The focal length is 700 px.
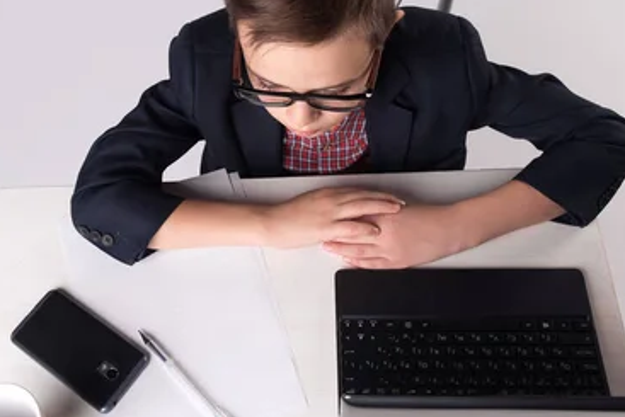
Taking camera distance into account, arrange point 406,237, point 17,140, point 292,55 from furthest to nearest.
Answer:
point 17,140, point 406,237, point 292,55

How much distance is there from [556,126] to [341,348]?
1.47ft

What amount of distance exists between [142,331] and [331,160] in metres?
0.39

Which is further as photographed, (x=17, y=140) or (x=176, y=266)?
(x=17, y=140)

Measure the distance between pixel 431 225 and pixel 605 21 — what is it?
143 centimetres

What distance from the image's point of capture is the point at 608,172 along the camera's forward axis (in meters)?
0.95

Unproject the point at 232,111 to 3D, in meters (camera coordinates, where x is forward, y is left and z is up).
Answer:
(0.96, 0.11, 0.13)

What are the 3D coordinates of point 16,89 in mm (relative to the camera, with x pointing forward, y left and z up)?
(1932, 818, 330)

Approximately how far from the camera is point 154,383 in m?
0.82

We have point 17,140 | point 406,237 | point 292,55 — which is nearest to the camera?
point 292,55

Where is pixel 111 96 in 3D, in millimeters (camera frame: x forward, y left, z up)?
(1902, 546, 306)

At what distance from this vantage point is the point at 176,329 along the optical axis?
2.81 feet

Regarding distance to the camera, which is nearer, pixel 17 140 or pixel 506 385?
pixel 506 385

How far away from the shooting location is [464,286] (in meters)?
0.87

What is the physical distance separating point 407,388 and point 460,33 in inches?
19.1

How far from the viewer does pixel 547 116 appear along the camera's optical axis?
98 cm

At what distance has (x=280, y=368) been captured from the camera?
82 centimetres

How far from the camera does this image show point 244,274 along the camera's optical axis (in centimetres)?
90

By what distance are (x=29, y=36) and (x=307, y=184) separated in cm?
142

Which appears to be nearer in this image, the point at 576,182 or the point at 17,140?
the point at 576,182

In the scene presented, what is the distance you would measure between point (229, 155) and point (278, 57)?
31 cm

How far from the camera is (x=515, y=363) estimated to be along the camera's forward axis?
2.62ft

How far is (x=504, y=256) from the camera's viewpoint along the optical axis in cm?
91
